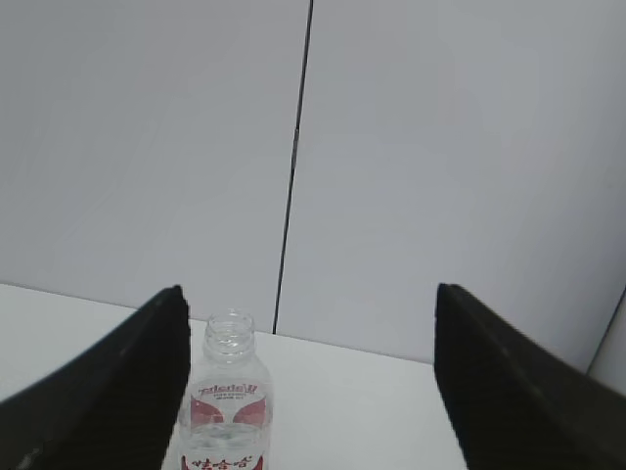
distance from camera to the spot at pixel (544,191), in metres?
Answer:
0.495
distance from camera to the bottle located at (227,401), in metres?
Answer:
0.290
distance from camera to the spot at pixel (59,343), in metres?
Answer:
0.557
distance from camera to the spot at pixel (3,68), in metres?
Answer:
0.513
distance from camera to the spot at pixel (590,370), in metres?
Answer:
0.576
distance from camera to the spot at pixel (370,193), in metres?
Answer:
0.519
